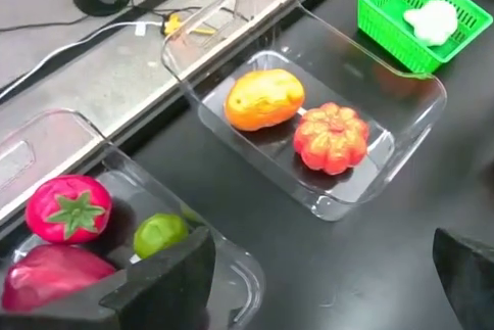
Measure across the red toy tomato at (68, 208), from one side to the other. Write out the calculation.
Actual span: about 6.4 cm
Edge pixels: (68, 175), (68, 243)
Apparent span = 243 - 175 = 68 px
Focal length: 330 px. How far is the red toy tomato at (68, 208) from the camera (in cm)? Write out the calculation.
Distance from the camera = focal length * actual span / apparent span = 330 * 6.4 / 68 = 31.1 cm
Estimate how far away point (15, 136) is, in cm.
28.1
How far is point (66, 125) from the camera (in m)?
0.301
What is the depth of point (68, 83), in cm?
140.4
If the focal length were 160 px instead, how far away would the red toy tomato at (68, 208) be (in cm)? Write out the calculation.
Distance from the camera = focal length * actual span / apparent span = 160 * 6.4 / 68 = 15.1 cm
